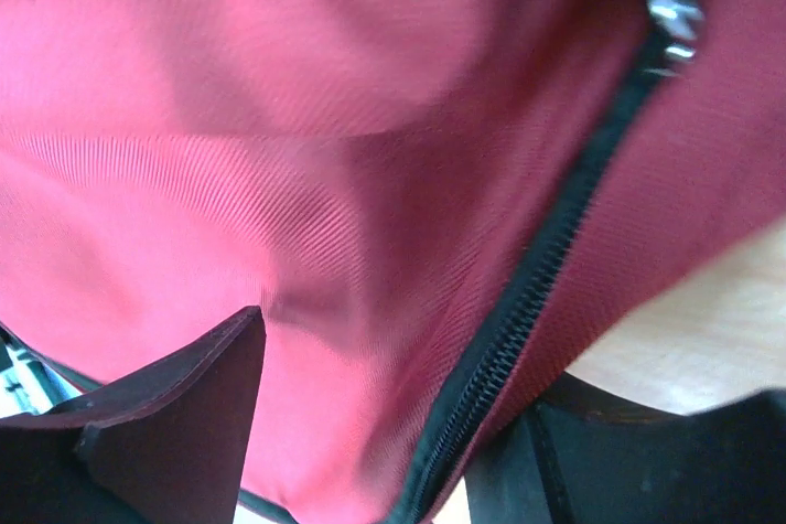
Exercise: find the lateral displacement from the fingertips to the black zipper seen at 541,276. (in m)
The lateral move that lines the hand up with the black zipper seen at 541,276 is 0.045m right.
